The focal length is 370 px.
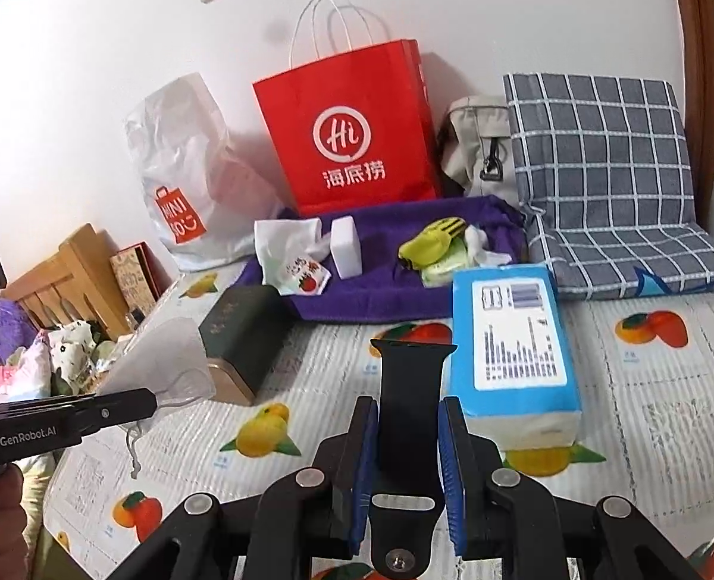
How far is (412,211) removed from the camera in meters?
0.527

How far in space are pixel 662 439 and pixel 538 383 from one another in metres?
0.125

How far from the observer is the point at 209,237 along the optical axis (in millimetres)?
565

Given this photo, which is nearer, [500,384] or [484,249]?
[500,384]

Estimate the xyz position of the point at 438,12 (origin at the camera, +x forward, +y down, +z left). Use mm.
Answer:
(449, -443, -109)

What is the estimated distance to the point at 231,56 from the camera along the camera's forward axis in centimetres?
55.4

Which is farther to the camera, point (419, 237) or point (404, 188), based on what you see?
point (404, 188)

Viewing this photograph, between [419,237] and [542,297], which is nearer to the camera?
[542,297]

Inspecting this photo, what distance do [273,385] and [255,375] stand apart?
0.073ft

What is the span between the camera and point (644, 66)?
15.31 inches

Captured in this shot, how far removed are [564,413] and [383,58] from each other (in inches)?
18.10

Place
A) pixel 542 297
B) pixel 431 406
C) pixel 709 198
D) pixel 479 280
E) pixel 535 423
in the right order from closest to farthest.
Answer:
pixel 431 406 → pixel 535 423 → pixel 542 297 → pixel 479 280 → pixel 709 198

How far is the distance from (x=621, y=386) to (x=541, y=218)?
9.13 inches

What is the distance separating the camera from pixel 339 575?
199 mm

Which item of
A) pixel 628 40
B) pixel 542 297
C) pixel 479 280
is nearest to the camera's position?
pixel 542 297

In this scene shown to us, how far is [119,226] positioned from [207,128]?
60.6 centimetres

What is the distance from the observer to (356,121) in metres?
0.480

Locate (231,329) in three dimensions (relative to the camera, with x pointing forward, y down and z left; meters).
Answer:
(0.356, 0.038, 0.127)

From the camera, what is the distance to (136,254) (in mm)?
875

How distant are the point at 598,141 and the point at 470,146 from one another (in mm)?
183

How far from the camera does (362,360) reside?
36.0 centimetres

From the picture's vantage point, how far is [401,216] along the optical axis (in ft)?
1.753

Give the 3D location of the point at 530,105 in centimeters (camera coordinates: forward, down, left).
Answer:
(37.0, -23.0, -20.1)
